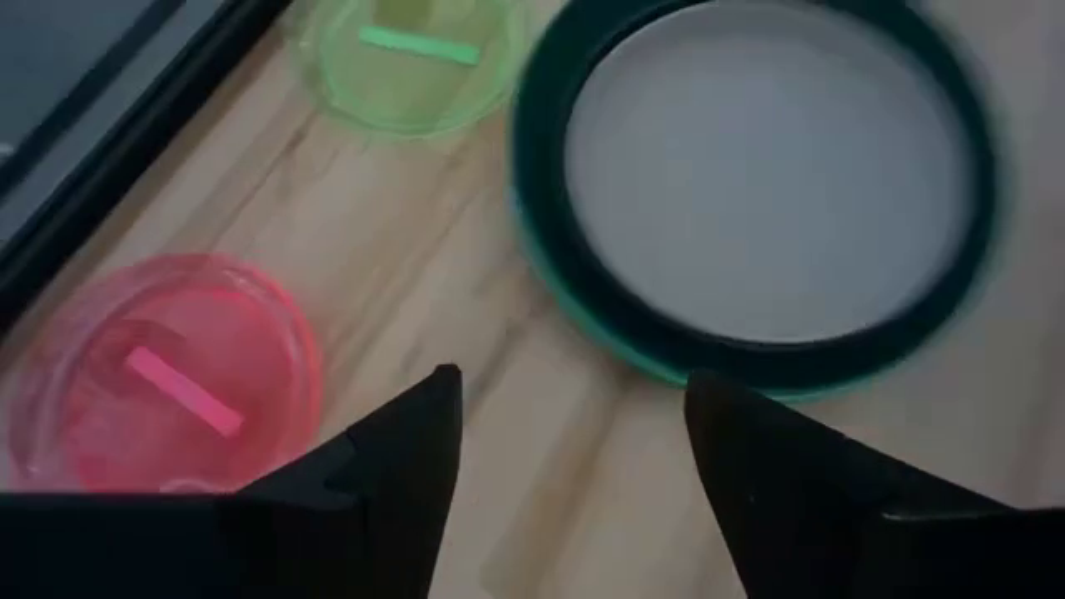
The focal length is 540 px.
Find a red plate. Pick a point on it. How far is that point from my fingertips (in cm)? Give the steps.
Where the fingertips would meet: pixel (586, 398), depth ~ 11.0 cm
Red plate: pixel (158, 375), depth ~ 28.4 cm
Forward = object depth - fingertip depth = 28.4 - 11.0 = 17.4 cm
Right of the fingertips ~ -21.1 cm
Down from the fingertips ~ 1.9 cm
Distance = sqrt(forward**2 + right**2 + down**2) = sqrt(17.4**2 + (-21.1)**2 + 1.9**2) = 27.4 cm
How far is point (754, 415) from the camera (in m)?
0.083
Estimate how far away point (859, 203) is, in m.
0.269
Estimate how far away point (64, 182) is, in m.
0.294
